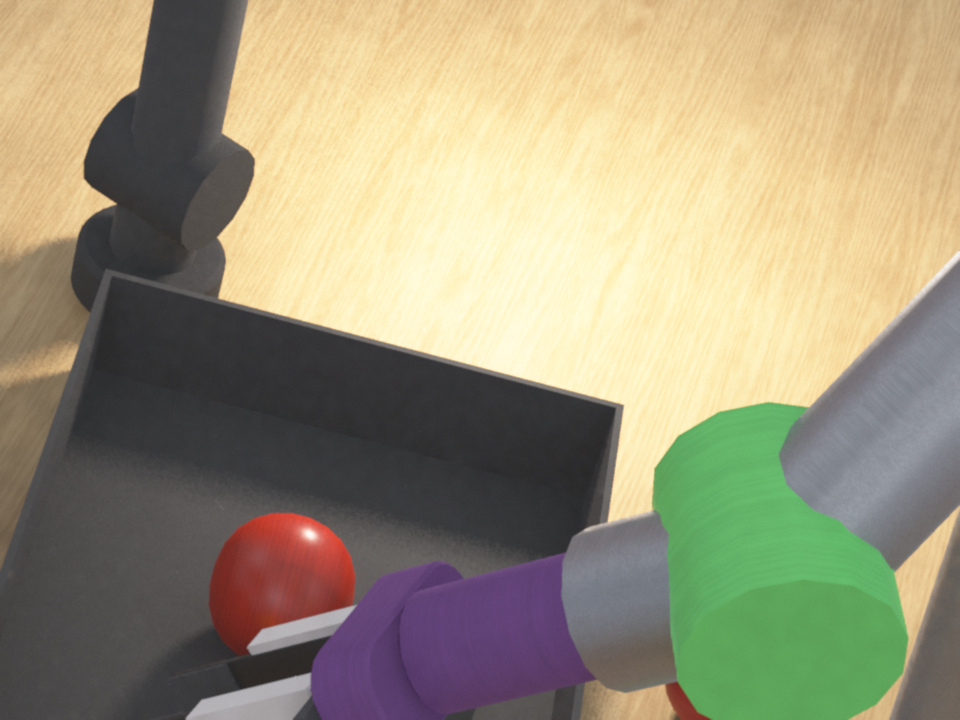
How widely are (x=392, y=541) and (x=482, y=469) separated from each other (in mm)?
86

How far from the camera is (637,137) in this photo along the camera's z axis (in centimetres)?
209.8

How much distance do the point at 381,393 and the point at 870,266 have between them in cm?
41.0

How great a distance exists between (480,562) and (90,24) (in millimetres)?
504

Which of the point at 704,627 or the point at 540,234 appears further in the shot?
the point at 540,234

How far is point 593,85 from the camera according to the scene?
213.0 cm

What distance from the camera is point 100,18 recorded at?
6.758ft

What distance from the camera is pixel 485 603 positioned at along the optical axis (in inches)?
45.22

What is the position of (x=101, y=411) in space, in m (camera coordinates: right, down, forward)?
(-0.213, 0.029, 1.787)

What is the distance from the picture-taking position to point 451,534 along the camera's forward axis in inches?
70.03

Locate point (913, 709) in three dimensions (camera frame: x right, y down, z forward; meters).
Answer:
(0.173, 0.139, 1.265)

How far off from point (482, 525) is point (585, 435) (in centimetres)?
7.7

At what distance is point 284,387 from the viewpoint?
1801mm

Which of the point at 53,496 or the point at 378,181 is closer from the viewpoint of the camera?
the point at 53,496

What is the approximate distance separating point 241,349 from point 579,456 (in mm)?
202

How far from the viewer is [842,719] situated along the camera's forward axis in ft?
3.611

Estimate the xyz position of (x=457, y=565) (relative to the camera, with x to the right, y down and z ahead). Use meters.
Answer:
(-0.013, 0.114, 1.762)

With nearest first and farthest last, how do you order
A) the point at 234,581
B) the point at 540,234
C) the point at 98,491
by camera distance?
the point at 234,581
the point at 98,491
the point at 540,234

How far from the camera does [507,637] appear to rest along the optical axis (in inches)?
44.88

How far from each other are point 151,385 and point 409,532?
0.571 ft

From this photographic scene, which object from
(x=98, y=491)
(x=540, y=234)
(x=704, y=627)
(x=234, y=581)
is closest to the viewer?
(x=704, y=627)

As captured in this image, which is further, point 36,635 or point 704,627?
point 36,635

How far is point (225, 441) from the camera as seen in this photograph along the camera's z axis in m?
1.792
